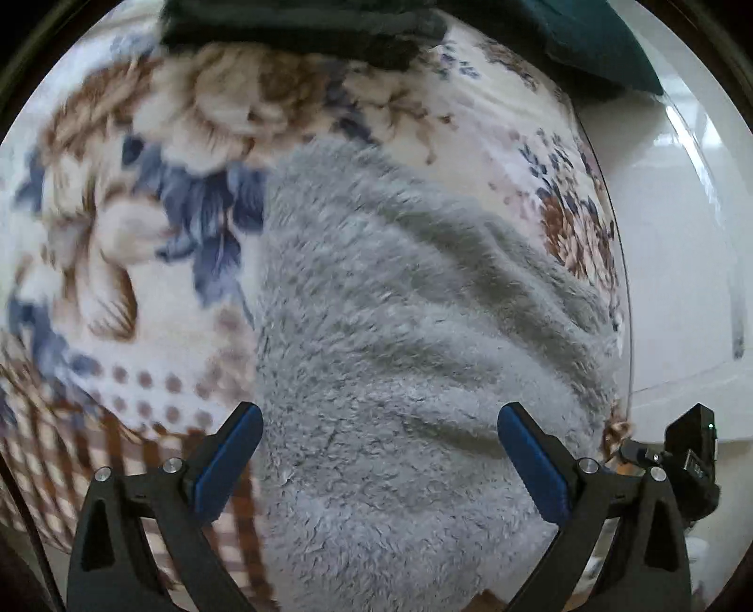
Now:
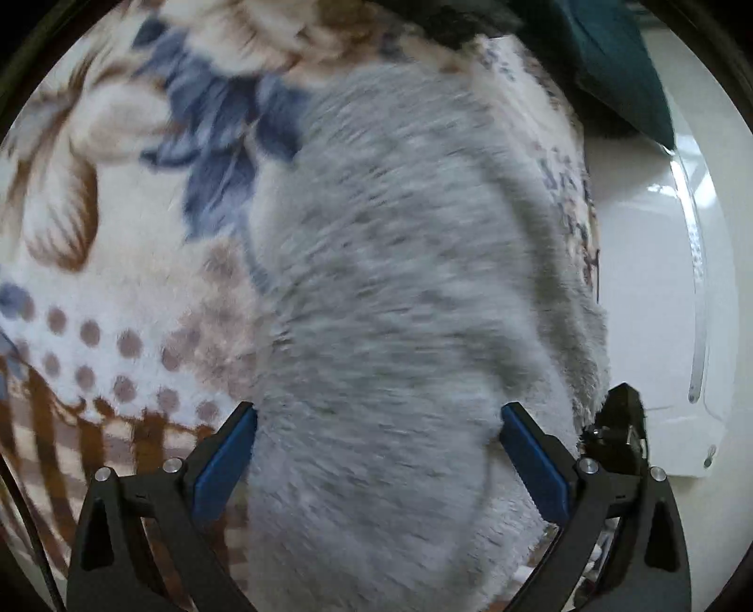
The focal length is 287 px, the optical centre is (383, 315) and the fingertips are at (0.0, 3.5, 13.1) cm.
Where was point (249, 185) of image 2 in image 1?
[237, 259]
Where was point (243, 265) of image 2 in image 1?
[244, 319]
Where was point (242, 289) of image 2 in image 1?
[246, 336]
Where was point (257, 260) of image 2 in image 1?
[252, 313]
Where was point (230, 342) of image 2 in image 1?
[243, 374]
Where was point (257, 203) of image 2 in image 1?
[246, 271]
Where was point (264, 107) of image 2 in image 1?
[236, 193]
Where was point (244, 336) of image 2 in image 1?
[252, 369]
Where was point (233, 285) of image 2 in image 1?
[238, 335]
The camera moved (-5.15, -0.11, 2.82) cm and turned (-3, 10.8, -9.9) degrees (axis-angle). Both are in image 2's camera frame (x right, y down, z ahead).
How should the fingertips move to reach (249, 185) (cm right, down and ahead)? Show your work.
Match in image 1: (237, 259)
Lens distortion: noticeable, but triangulation still works here
Without the rotation = (237, 259) rotated by (3, -10.8, 9.9) degrees = (174, 202)
Parallax in x = 174 - 249 = -75 px
Pixels from centre = 174 - 383 = -209 px
Depth = (focal length * move right - pixels from centre * move ahead) / parallax = (287 * (-5.15) - (-209) * 2.82) / (-75) = (-1478.05 - (-589.38)) / (-75) = -888.67 / (-75) = 11.8 cm
Right of the camera: about -6.5 cm
Down from the camera: about -6.2 cm
Offset = (right, down, depth) - fingertips = (-6.5, -6.2, 11.8) - (0.0, 3.5, 13.1) = (-6.5, -9.7, -1.3) cm
Between the fingers? no
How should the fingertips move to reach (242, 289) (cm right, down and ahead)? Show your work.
Match in image 1: (246, 336)
Lens distortion: too large to triangulate
Depth: about 11.4 cm
Right of the camera: about -6.2 cm
Down from the camera: about -1.1 cm
Offset = (right, down, depth) - fingertips = (-6.2, -1.1, 11.4) - (0.0, 3.5, 13.1) = (-6.2, -4.6, -1.7) cm
Between the fingers? no
